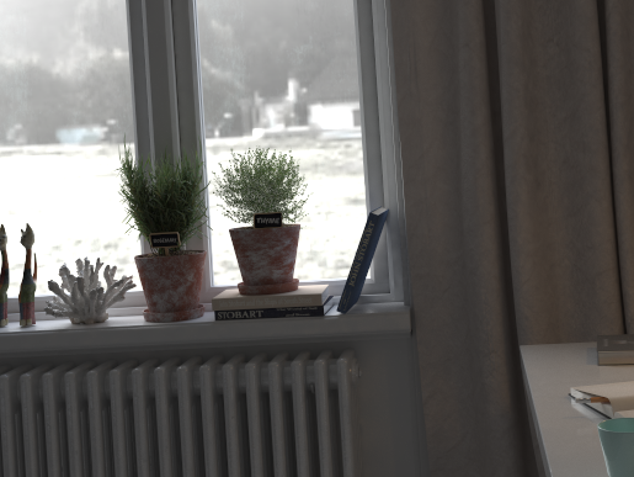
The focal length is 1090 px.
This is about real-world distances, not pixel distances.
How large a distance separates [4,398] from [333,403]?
683 mm

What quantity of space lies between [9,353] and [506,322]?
3.51ft

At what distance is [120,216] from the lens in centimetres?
254

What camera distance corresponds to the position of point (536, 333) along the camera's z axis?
2128 mm

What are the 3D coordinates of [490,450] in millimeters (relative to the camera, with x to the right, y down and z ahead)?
(348, 422, 2206)

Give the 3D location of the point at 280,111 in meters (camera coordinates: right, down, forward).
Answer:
(-0.08, -0.29, 2.47)

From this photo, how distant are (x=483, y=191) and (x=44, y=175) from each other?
1.04m

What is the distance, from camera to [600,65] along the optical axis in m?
2.12

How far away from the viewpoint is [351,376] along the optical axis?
2278 mm

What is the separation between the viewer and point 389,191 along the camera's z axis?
2400mm

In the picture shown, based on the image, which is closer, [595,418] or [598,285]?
[595,418]

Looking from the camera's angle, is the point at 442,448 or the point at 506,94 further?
the point at 442,448

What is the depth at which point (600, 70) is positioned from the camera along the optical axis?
6.94 ft

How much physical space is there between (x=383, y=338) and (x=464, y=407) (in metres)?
0.22

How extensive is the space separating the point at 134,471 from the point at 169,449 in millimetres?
139

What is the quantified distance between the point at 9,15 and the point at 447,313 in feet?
4.01

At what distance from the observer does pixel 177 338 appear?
7.63ft

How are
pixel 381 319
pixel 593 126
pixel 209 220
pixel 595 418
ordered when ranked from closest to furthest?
pixel 595 418 → pixel 593 126 → pixel 381 319 → pixel 209 220

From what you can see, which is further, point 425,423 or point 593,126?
point 425,423

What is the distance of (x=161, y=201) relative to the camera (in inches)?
92.4

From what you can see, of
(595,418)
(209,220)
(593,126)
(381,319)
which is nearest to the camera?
(595,418)

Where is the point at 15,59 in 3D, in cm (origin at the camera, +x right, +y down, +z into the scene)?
(-70, -41, 255)

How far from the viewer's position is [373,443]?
238 centimetres
